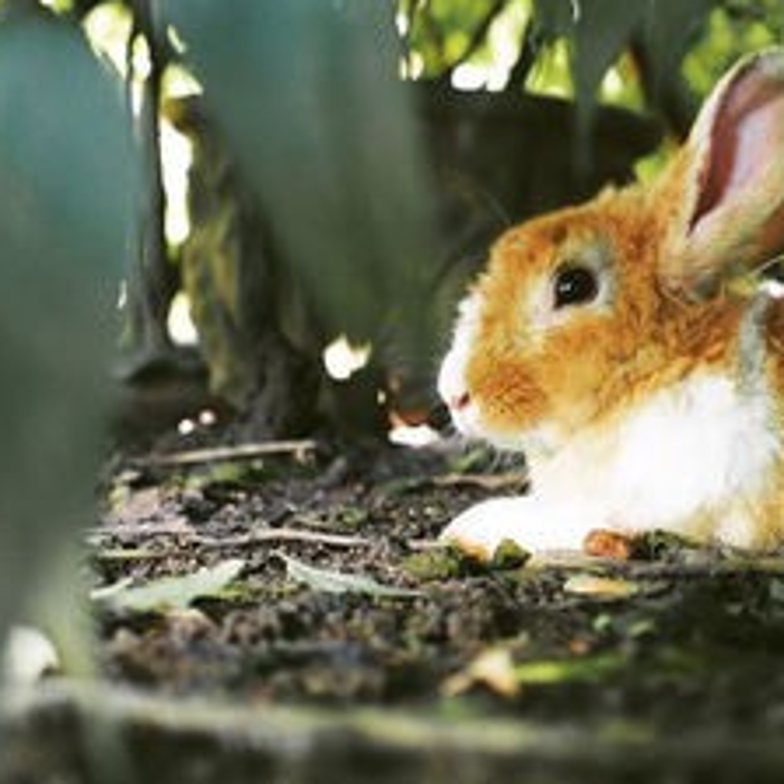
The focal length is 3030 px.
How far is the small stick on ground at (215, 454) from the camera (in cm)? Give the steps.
Edge pixels: (135, 460), (317, 445)
True size ≈ 9.0 cm
Size in pixels = sqrt((317 - 135)^2 + (460 - 445)^2) = 183 px
Distance from the camera = focal length * true size / size in pixels = 3030 * 9.0 / 183 = 149.0 cm
